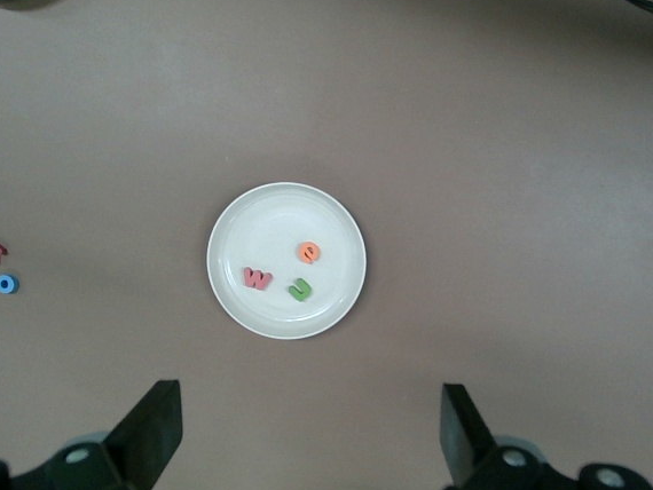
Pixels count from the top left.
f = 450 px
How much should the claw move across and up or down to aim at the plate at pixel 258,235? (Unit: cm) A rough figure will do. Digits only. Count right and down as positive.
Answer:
(-10, -1)
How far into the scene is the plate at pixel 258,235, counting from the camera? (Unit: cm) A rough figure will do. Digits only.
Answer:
57
